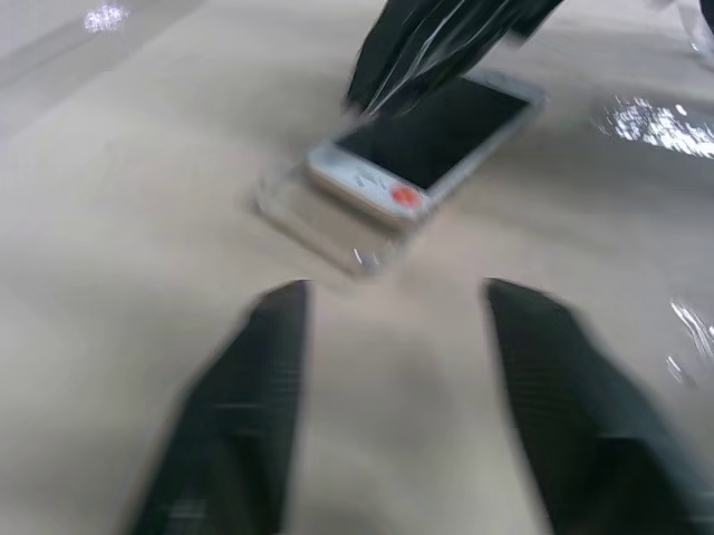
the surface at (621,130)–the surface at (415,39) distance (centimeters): 16.2
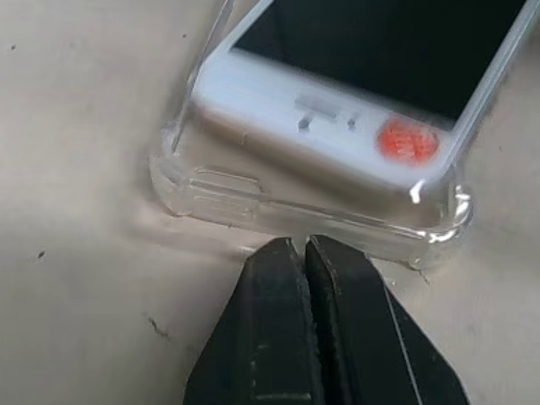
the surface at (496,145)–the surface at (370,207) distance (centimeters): 3.5
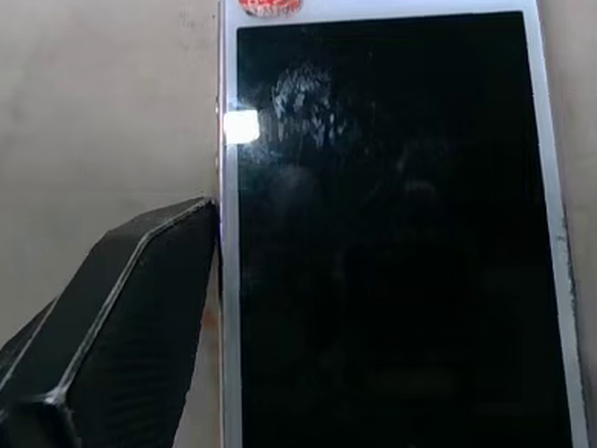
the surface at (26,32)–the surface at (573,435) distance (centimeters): 11.4
